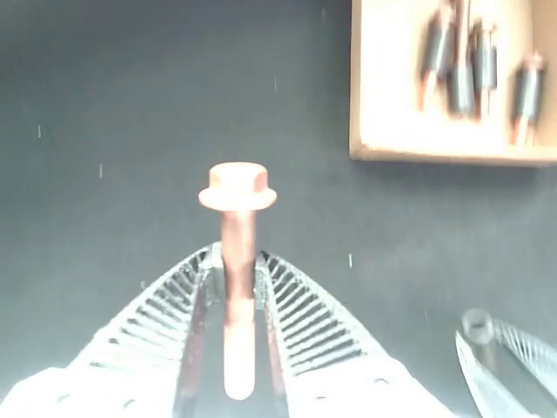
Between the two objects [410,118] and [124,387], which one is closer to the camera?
[124,387]

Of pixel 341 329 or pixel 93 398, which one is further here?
pixel 341 329

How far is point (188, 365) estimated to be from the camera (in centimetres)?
8.6

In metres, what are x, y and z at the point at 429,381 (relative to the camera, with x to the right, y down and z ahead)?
(0.112, 0.126, 0.280)

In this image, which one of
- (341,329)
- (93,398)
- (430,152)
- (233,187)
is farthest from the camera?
(430,152)

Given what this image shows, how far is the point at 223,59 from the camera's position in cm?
29.4

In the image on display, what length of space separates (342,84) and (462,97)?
8.9 cm

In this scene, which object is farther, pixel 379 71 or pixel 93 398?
pixel 379 71

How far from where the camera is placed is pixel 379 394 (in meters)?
0.074

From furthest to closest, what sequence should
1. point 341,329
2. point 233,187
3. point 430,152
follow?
point 430,152
point 233,187
point 341,329

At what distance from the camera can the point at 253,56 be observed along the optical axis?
0.969 ft

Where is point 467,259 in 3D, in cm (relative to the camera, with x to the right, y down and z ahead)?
(14.4, 4.1, 29.0)

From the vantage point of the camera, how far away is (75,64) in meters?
0.287

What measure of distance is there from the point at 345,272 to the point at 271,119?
4.84 inches

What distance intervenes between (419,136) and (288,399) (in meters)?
0.257

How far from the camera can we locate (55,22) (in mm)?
289

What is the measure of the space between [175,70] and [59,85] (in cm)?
8.3

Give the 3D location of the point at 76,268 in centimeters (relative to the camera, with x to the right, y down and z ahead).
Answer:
(-13.4, 4.5, 27.3)

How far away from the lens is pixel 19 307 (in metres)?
0.269

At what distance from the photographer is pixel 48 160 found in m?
0.279

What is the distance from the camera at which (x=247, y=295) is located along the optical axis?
0.419 feet

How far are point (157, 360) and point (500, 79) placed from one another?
0.320 metres

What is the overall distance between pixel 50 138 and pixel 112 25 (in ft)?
0.307
